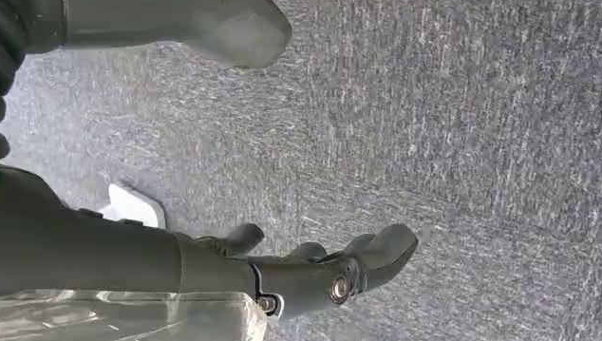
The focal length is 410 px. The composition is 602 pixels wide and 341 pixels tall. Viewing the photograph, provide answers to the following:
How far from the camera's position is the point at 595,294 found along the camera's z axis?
1.782ft

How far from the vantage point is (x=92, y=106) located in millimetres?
1318

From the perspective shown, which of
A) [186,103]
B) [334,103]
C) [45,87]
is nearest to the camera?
[334,103]

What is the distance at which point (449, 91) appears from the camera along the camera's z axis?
596mm

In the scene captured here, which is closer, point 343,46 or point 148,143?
point 343,46

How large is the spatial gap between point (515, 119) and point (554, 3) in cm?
14.3

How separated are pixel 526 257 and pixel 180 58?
818 millimetres

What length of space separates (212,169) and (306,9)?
18.11 inches

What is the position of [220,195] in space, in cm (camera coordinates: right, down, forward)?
(-19.8, 6.2, 101.1)

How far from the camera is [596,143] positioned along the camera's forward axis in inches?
19.67

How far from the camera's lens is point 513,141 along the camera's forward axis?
559mm

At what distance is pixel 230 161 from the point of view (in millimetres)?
956

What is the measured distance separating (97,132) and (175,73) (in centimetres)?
51.5

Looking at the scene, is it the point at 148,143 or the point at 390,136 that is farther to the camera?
the point at 148,143

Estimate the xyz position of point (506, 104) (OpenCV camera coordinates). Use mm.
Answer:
(275, -89, 553)

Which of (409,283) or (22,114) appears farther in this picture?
(22,114)

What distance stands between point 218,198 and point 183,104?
244 mm

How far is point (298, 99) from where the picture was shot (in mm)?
778

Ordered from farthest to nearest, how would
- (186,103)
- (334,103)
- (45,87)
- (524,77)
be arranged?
(45,87) > (186,103) > (334,103) > (524,77)

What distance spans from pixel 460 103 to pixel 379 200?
0.716 ft

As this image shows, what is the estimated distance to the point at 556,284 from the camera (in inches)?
22.47

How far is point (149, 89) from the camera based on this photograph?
3.572 ft

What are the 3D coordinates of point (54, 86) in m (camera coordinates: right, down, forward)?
(-0.871, -0.294, 1.458)
